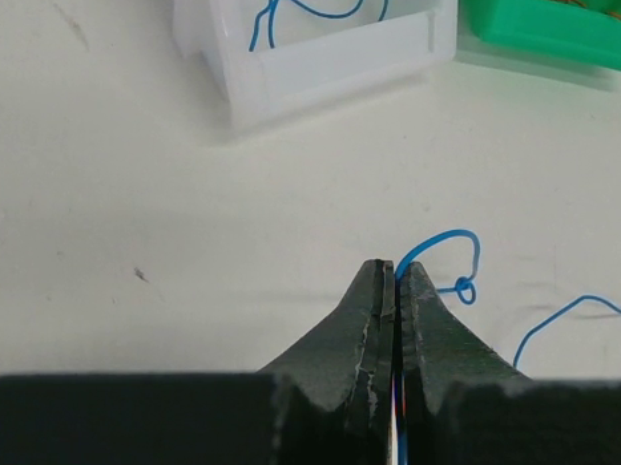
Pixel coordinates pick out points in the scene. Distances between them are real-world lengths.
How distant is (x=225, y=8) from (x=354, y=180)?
3.98 inches

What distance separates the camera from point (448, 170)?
0.297m

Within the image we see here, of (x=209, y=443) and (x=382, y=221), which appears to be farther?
(x=382, y=221)

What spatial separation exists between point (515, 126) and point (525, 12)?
0.063m

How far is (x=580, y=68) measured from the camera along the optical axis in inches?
13.62

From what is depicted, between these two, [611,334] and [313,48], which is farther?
[611,334]

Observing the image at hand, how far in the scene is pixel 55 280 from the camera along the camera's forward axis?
240 millimetres

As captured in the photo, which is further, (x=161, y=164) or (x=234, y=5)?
(x=161, y=164)

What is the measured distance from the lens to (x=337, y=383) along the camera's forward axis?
0.245 feet

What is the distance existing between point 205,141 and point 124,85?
4.3 cm

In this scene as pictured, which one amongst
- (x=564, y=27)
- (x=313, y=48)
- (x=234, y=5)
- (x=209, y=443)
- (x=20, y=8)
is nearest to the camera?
(x=209, y=443)

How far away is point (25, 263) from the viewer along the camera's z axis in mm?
240

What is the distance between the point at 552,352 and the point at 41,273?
0.752ft

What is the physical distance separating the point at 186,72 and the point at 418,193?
4.94 inches

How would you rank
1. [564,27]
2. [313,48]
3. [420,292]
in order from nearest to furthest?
1. [420,292]
2. [313,48]
3. [564,27]

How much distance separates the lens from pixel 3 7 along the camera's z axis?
0.891 feet

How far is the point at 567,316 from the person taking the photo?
28.4 cm

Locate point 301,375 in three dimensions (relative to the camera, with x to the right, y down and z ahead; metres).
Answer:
(-0.001, 0.019, 0.078)

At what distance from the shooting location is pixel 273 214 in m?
0.268

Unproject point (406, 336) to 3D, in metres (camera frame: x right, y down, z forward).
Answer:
(0.016, 0.017, 0.094)

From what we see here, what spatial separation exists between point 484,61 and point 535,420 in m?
0.329

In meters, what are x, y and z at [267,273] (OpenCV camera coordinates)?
(-0.017, 0.017, 0.258)

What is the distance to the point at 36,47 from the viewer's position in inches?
10.59
